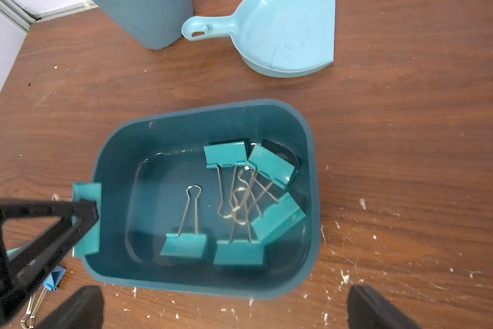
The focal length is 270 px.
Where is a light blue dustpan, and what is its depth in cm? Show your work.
Location: (279, 27)
Endpoints: (182, 27), (334, 27)
Size in the image = 334 - 182 = 152 px
Real size ≈ 20.7 cm
Depth = focal length · real size / size in the image = 270 · 20.7 / 152 = 36.8 cm
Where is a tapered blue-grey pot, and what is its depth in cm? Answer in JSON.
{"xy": [150, 6], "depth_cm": 36.4}
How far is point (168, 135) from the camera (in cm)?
32.8
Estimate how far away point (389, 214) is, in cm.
24.9
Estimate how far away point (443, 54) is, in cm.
28.2
